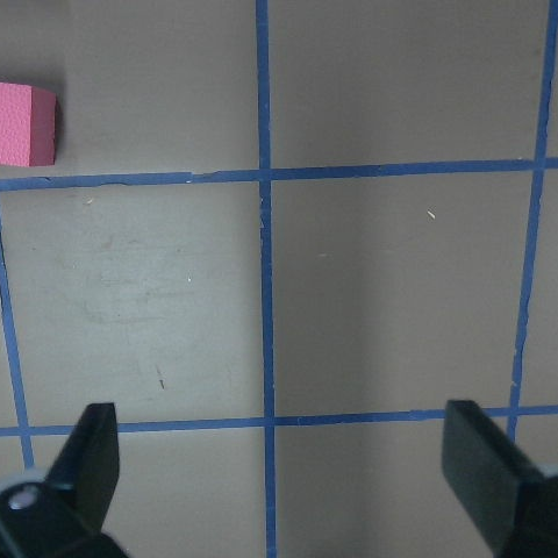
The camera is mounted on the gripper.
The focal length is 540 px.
### Tell me the distance from the viewpoint to the pinkish-red block near (x=2, y=122). Round it. Spell it out.
Sixteen inches.

### how far should the hand go to the side and up or down to be in front of the pinkish-red block near (x=2, y=122)
Round it. Spell it out.
Eight inches left, then four inches up.

